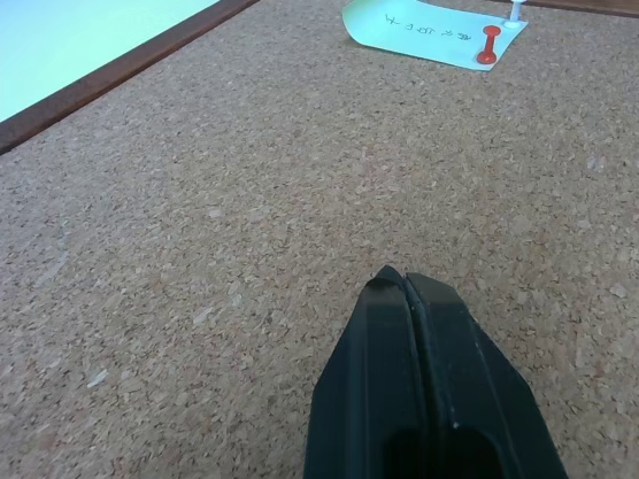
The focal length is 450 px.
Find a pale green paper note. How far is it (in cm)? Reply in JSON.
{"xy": [430, 35], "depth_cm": 19.8}
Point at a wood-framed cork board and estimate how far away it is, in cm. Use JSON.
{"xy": [226, 236], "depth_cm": 12.8}
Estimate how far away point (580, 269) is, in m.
0.11
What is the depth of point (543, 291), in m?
0.11
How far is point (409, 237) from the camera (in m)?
0.12
